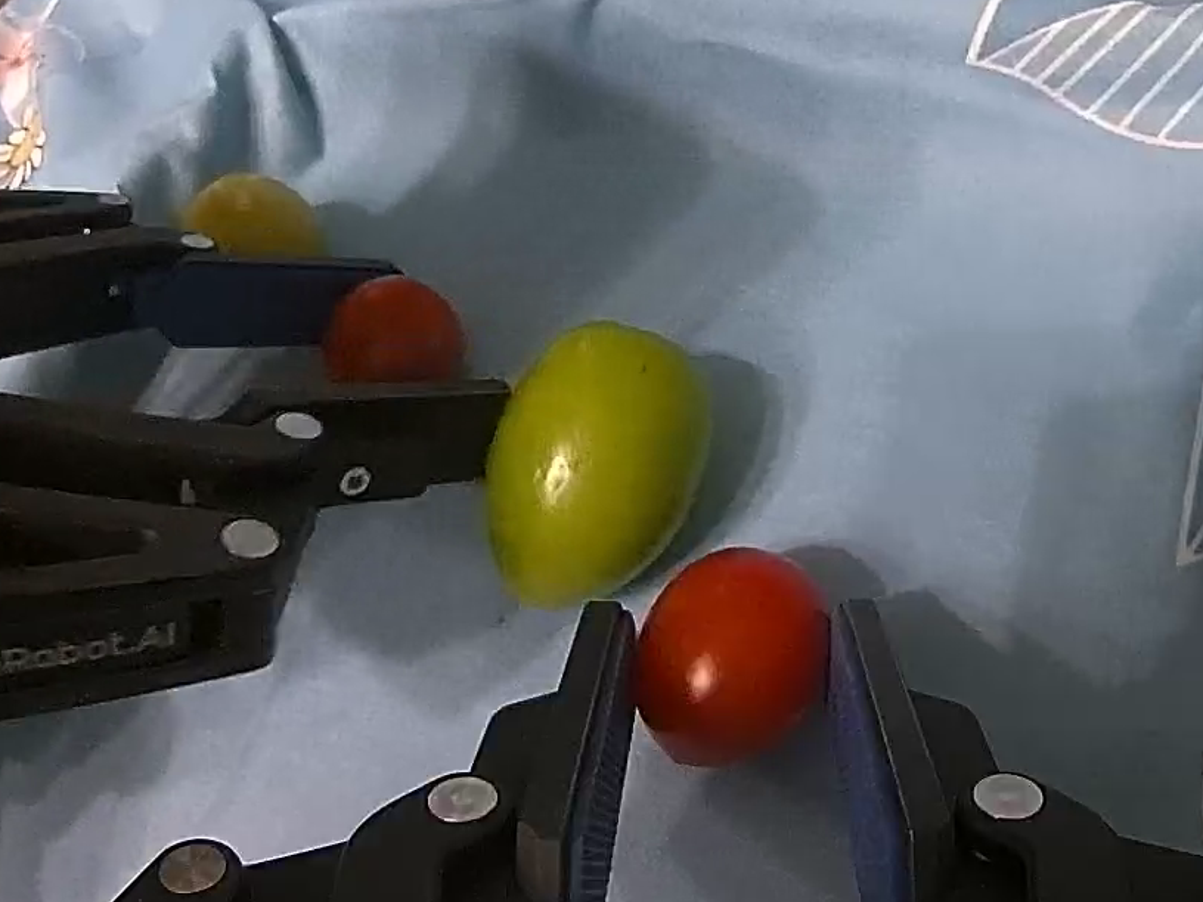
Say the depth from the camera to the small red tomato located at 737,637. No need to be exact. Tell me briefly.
It's about 111 mm away.

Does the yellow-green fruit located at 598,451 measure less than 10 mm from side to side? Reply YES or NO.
NO.

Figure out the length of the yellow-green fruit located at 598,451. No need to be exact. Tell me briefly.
46 mm or so.

